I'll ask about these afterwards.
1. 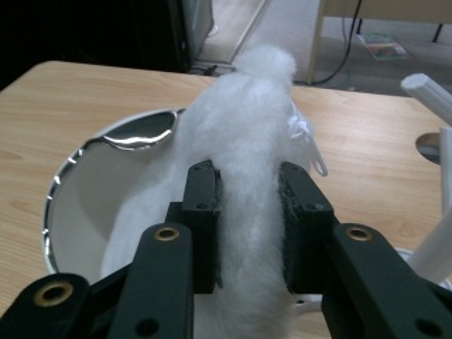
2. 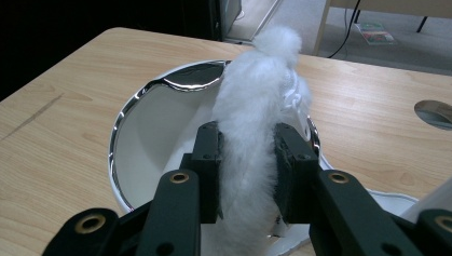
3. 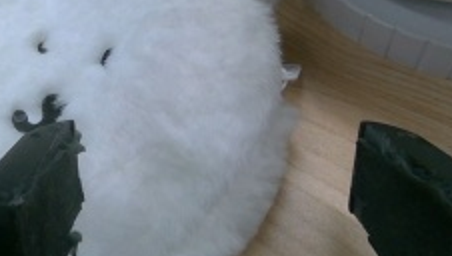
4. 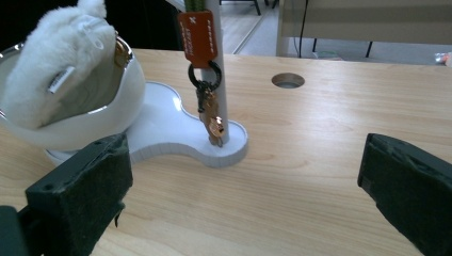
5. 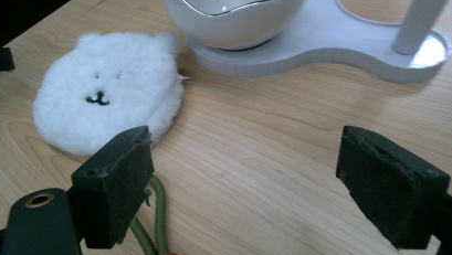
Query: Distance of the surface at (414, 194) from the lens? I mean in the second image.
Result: Approximately 0.21 m
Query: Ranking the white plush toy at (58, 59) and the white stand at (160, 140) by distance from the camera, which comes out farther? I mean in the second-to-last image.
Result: The white stand
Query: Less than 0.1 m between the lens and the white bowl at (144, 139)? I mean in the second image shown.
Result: No
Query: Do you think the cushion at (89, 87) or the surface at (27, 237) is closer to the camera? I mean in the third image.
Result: The surface at (27, 237)
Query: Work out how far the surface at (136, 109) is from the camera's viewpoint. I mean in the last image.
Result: Approximately 0.19 m
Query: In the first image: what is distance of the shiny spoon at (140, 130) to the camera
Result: Approximately 0.17 m
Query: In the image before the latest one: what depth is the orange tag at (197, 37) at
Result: Approximately 0.16 m
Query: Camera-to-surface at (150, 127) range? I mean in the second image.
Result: Approximately 0.19 m
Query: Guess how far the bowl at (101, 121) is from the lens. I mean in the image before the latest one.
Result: Approximately 0.21 m
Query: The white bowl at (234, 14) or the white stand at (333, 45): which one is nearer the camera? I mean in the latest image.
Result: The white bowl
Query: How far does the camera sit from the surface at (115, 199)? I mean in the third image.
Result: Approximately 0.12 m
